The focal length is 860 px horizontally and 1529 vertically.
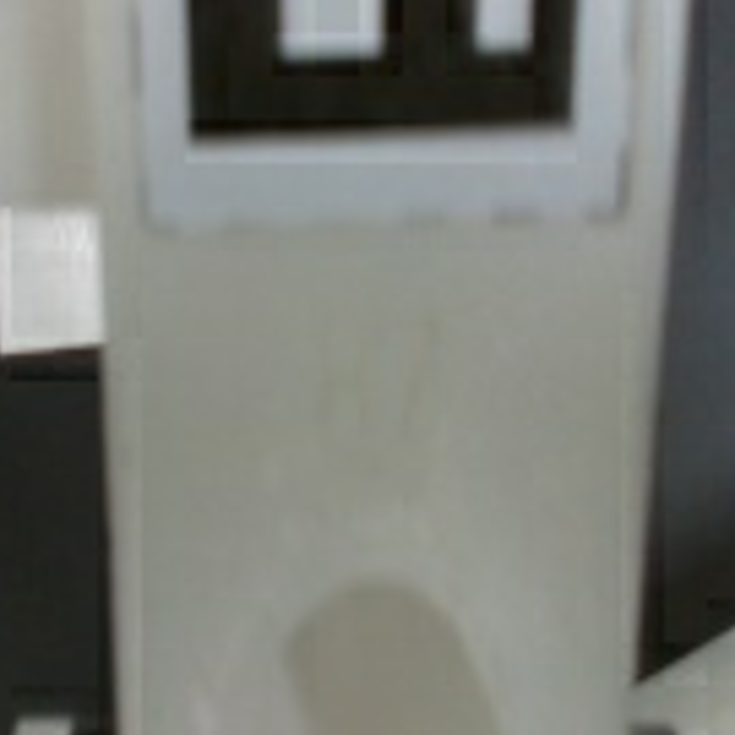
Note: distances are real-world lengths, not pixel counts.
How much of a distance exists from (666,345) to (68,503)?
0.500 ft

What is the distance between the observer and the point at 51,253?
0.572ft

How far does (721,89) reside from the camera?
216 millimetres

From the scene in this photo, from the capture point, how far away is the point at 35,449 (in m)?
0.204

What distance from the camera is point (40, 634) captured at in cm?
21.3

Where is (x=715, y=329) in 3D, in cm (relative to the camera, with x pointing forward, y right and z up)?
(22.9, 8.8, 0.6)

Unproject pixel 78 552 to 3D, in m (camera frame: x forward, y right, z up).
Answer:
(0.211, -0.072, -0.026)

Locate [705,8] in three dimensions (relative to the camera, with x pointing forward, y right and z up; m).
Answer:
(0.211, 0.079, 0.048)

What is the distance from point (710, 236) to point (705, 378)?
0.021m

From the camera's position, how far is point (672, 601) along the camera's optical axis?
0.789 ft

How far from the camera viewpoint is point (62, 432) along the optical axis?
0.670 ft

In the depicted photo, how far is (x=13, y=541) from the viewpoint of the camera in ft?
0.681

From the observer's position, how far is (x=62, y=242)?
0.175 meters

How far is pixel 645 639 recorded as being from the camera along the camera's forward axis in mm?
241
